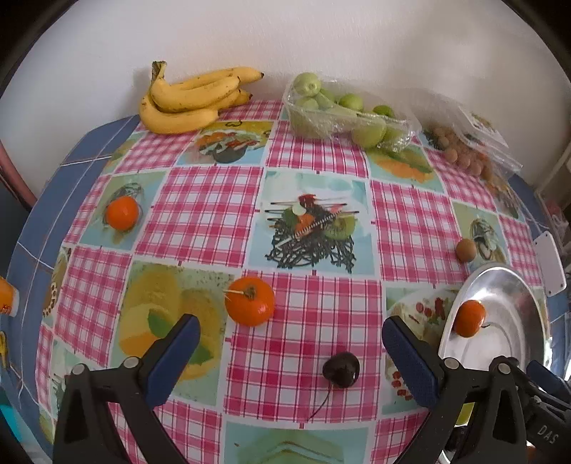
**Give me the depth of point 213,166.
Options: 34.5 cm | 48.7 cm | 24.4 cm | 17.3 cm**
24.4 cm

**What's the 3D distance point 278,176 to point 221,197?
Options: 13.9 cm | 3.4 cm | 1.7 cm | 6.9 cm**
6.9 cm

**Give me the range from the camera to point 278,176.
Options: 11.9 cm | 23.8 cm**
23.8 cm

**What is the distance between the camera and point 266,326?
Options: 16.8 cm | 8.9 cm**
16.8 cm

